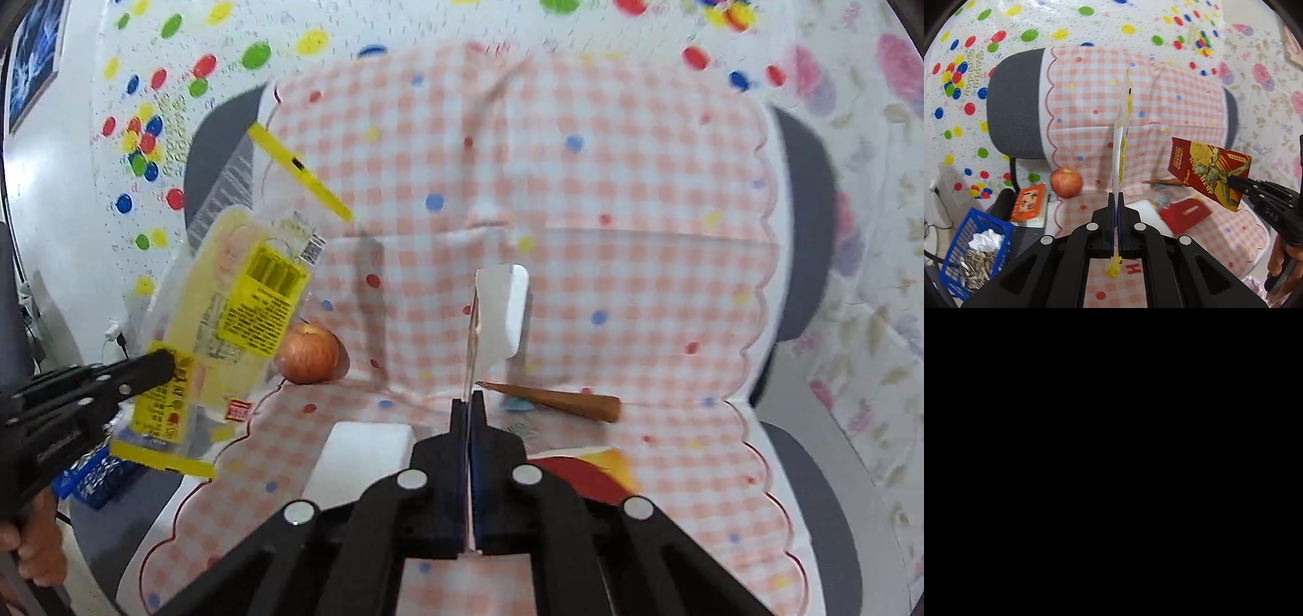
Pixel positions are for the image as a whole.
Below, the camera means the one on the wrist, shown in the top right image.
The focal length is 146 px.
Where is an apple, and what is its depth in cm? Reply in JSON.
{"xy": [1066, 182], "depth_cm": 31.5}
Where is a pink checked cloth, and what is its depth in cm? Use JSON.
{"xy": [1137, 106], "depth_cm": 30.4}
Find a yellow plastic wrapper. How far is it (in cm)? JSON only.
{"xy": [1121, 146], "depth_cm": 12.1}
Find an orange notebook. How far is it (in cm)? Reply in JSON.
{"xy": [1031, 204], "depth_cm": 26.3}
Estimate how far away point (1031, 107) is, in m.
0.267
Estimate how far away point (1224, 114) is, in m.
0.392
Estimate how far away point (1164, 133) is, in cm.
35.8
